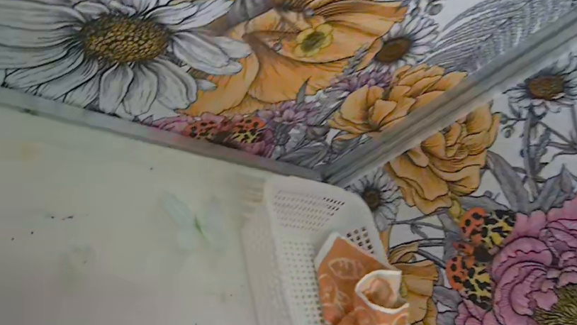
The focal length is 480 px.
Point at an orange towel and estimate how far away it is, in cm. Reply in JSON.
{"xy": [363, 304], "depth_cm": 72.3}
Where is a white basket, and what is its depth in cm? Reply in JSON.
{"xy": [302, 209], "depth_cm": 78.4}
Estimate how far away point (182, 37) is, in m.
0.607
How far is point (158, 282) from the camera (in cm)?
60.5
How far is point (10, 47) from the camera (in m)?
0.558
